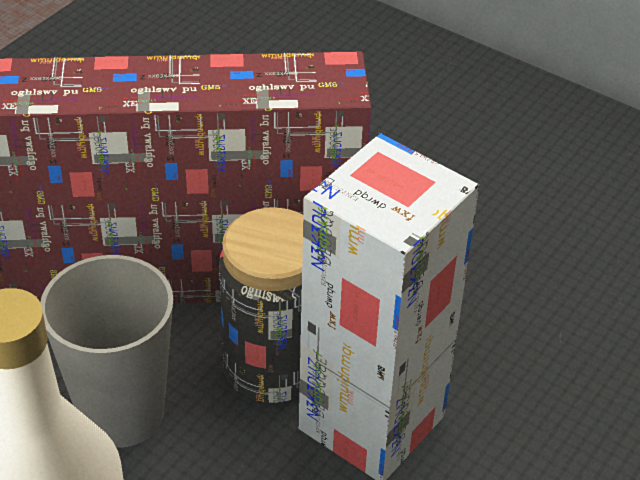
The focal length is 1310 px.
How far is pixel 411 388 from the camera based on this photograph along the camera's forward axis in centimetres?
80.2

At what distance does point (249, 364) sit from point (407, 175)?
0.195 m

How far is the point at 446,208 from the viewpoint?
718 millimetres

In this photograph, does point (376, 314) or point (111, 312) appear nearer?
point (376, 314)

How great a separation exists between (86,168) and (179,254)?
10.0 cm

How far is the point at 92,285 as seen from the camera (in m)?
0.837

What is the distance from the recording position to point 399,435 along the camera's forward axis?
0.825m

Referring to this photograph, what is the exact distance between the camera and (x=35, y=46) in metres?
1.164

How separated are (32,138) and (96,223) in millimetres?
84

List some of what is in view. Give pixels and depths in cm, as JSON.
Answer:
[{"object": "jar", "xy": [262, 303], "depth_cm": 81.1}, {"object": "cup", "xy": [107, 320], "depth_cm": 85.8}]

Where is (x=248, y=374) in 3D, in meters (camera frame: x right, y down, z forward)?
(-0.047, 0.089, 0.865)

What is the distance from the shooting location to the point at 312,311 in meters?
0.781

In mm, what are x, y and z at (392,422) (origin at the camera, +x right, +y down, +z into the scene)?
(45, 112, 802)

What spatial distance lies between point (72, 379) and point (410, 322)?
21.7cm

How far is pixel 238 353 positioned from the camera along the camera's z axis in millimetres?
857

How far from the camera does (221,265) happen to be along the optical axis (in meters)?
0.829

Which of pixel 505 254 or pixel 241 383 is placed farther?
pixel 505 254

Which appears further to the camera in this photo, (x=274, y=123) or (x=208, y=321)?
(x=208, y=321)
